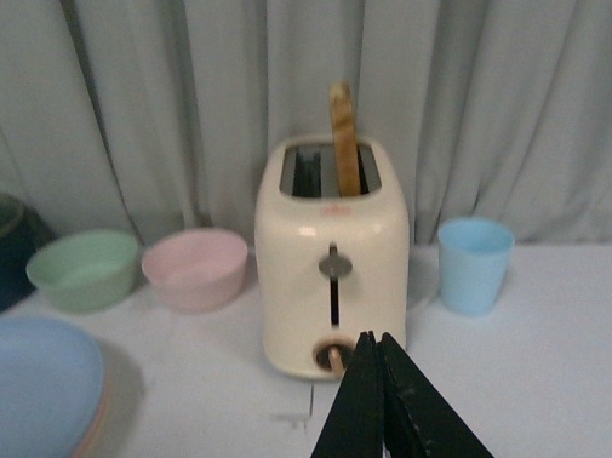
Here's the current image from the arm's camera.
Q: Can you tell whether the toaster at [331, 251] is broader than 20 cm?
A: no
